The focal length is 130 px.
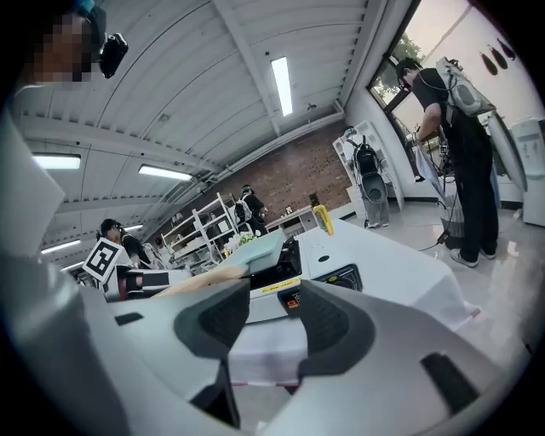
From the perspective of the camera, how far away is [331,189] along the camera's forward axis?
10.365 feet

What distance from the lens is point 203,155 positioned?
266.9cm

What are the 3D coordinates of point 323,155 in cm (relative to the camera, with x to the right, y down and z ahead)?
(125.0, -166.1, 309.0)

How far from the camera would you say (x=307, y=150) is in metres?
3.151

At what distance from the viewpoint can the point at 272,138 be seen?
10.735ft

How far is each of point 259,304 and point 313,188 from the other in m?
3.338

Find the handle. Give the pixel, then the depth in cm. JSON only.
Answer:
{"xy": [200, 280], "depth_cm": 16.1}

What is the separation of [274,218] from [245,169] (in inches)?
64.31

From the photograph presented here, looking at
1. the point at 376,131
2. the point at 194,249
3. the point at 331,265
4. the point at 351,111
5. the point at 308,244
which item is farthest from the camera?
the point at 194,249

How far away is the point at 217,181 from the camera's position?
358.4 centimetres

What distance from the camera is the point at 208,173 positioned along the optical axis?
328.3cm

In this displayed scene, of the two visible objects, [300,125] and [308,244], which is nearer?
[308,244]

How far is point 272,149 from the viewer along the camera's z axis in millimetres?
3222

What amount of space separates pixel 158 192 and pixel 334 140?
5.037m

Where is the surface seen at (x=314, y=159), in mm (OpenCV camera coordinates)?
(1025, -1548, 3150)

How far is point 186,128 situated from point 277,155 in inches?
90.07

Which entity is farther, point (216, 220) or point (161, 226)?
point (161, 226)

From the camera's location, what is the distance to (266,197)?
352.0 cm
